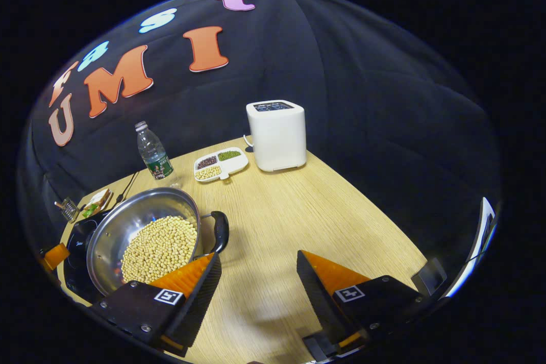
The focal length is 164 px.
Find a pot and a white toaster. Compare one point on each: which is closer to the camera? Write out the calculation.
Pot: pixel (132, 216), depth ≈ 27.8 cm
White toaster: pixel (277, 134), depth ≈ 33.0 cm
Compare the depths: 27.8 < 33.0
Closer: pot
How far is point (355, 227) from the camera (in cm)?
21.9
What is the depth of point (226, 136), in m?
0.736
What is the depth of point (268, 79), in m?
0.608
